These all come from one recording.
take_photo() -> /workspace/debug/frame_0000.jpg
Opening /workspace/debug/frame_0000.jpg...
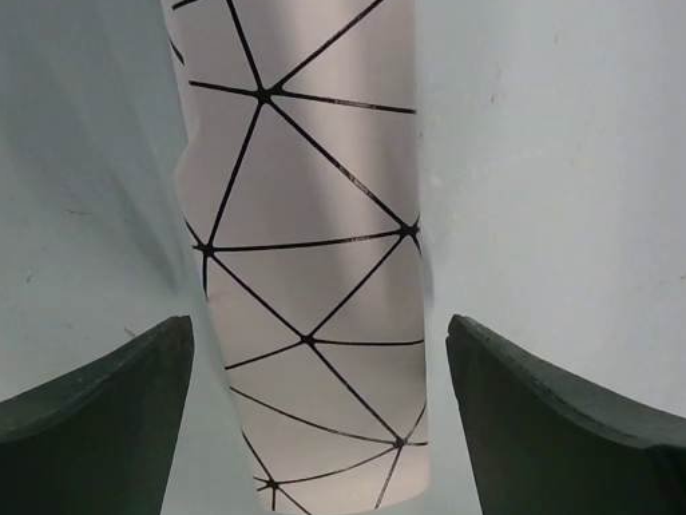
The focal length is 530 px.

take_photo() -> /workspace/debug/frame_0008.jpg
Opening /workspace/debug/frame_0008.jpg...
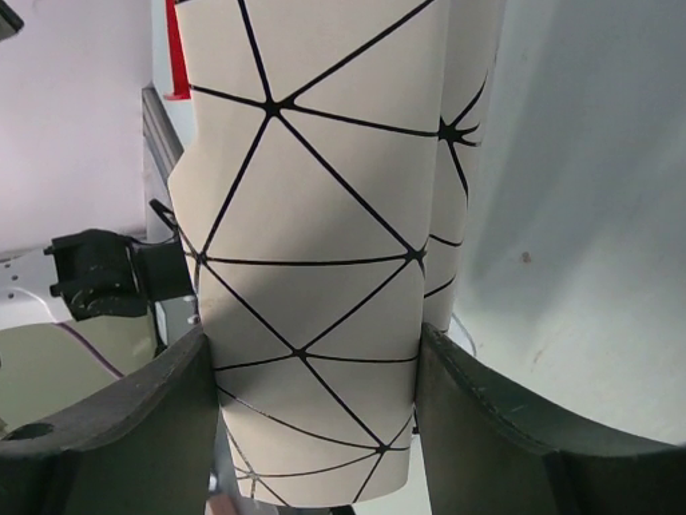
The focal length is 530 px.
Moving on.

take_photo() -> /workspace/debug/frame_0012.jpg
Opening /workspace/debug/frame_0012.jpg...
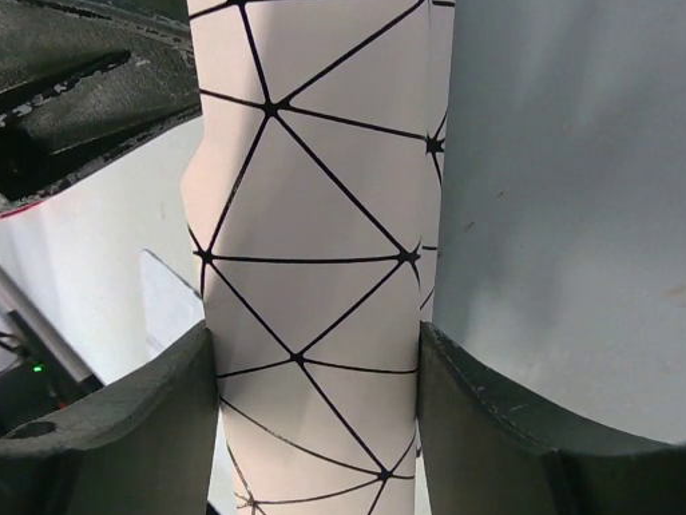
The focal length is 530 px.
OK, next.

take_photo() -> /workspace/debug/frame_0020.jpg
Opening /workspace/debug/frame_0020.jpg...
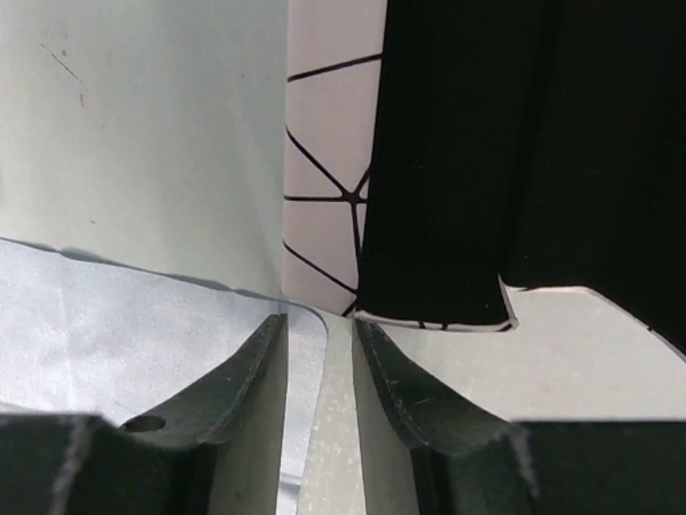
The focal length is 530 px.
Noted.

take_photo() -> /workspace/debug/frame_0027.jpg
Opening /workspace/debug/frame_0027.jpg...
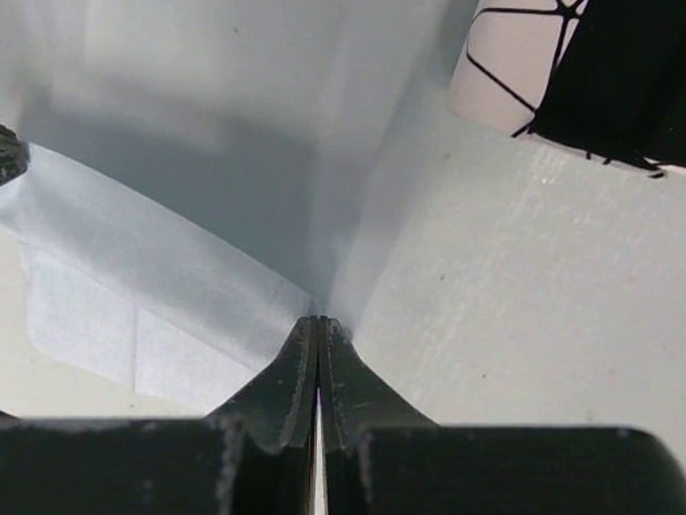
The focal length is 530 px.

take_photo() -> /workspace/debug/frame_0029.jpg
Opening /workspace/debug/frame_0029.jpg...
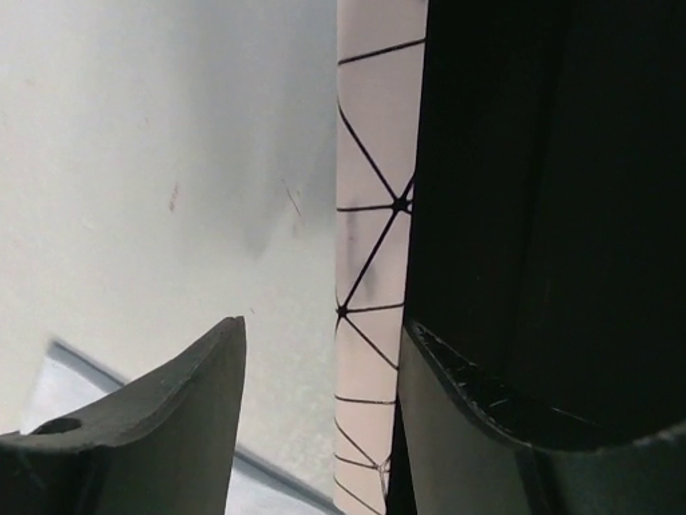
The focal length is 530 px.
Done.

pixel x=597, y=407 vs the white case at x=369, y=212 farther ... Pixel x=597, y=407
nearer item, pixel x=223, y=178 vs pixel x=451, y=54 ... Pixel x=451, y=54
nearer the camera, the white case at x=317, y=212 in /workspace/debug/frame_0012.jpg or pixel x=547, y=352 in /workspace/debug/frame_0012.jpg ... The white case at x=317, y=212 in /workspace/debug/frame_0012.jpg
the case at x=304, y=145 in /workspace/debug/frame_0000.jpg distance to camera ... 4.2 in
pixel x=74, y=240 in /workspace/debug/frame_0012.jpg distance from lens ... 15.0 in
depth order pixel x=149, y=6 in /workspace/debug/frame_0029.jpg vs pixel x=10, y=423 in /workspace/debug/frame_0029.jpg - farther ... Pixel x=10, y=423 in /workspace/debug/frame_0029.jpg
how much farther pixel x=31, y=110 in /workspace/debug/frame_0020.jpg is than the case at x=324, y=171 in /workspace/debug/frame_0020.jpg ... 1.5 in
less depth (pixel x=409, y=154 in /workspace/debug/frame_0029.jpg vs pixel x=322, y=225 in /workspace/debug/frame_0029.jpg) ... Pixel x=409, y=154 in /workspace/debug/frame_0029.jpg
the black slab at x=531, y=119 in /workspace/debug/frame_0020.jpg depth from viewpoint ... 4.7 in
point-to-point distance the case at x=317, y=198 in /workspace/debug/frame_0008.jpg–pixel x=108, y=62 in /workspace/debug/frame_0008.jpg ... 28.1 in
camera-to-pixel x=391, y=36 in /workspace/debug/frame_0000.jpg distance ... 3.9 in
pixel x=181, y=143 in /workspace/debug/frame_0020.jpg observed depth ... 5.4 in
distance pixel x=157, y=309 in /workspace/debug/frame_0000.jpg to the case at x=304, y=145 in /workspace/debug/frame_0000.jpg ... 3.1 in
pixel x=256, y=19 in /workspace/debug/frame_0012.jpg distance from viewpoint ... 4.0 in
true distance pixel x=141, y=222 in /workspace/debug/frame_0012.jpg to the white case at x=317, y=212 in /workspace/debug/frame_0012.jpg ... 8.4 in
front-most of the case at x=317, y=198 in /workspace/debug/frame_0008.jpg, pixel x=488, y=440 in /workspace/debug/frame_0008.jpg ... Pixel x=488, y=440 in /workspace/debug/frame_0008.jpg
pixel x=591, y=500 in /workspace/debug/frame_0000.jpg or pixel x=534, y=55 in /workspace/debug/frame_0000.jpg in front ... Pixel x=591, y=500 in /workspace/debug/frame_0000.jpg
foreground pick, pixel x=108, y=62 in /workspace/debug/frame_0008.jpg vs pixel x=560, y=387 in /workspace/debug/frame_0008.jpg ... Pixel x=560, y=387 in /workspace/debug/frame_0008.jpg
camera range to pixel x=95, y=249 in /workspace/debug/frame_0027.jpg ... 7.4 in
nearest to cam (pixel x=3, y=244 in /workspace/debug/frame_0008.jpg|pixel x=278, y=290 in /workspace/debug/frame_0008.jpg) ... Pixel x=278, y=290 in /workspace/debug/frame_0008.jpg
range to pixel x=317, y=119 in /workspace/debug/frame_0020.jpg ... 3.9 in
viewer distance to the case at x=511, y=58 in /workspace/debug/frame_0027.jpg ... 4.5 in
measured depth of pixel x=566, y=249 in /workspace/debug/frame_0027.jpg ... 6.4 in
